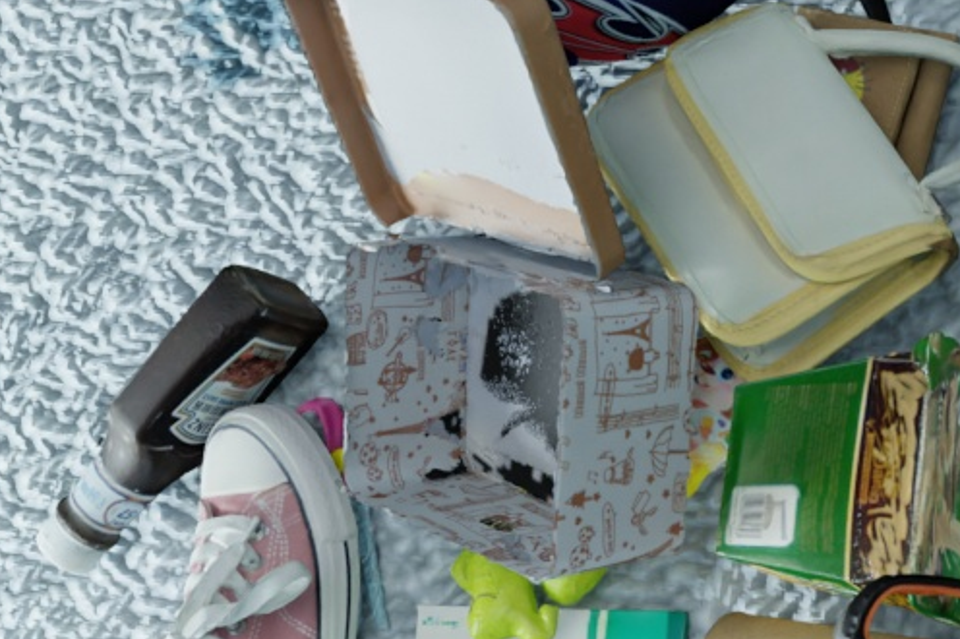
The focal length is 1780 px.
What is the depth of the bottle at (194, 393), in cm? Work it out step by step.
Endpoints: (289, 282), (48, 562)
Real size ≈ 19.9 cm
Size in pixels = √((289 − 48)² + (562 − 282)²) = 369 px
Depth = focal length × real size / size in pixels = 1780 × 19.9 / 369 = 96.0 cm
